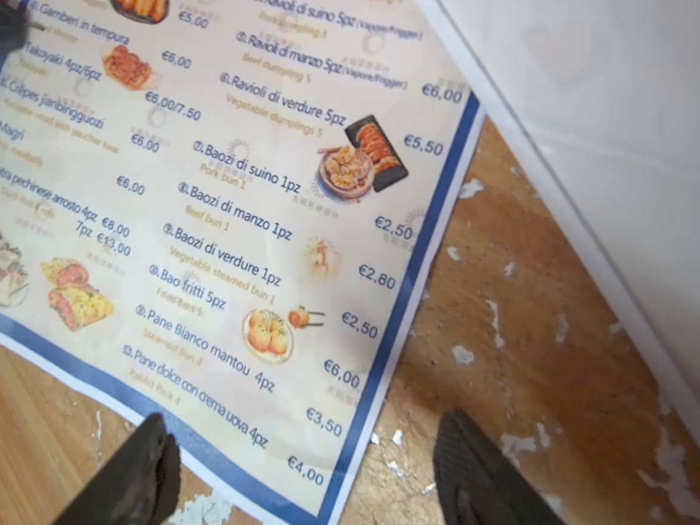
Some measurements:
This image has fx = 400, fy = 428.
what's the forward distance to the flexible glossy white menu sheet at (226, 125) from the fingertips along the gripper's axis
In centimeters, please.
10.7 cm
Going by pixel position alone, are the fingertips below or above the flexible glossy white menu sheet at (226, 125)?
below
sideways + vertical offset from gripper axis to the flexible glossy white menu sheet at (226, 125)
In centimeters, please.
3.7 cm left; 3.8 cm up
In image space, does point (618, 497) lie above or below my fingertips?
below
